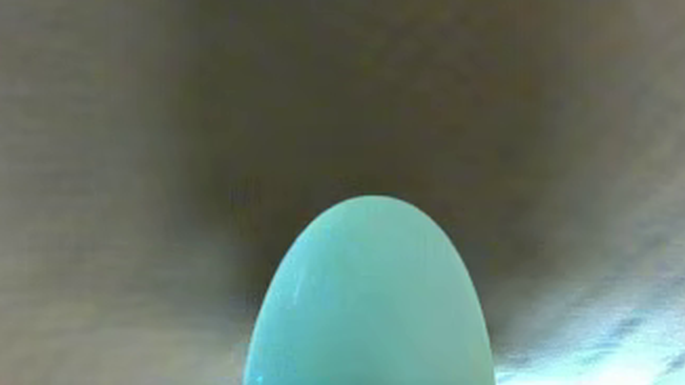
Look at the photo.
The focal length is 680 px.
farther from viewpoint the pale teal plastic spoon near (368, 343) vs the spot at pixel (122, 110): The spot at pixel (122, 110).
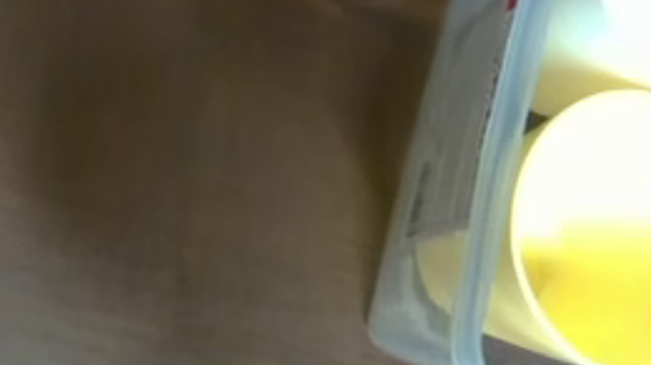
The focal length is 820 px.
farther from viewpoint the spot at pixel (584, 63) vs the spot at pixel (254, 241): The spot at pixel (254, 241).
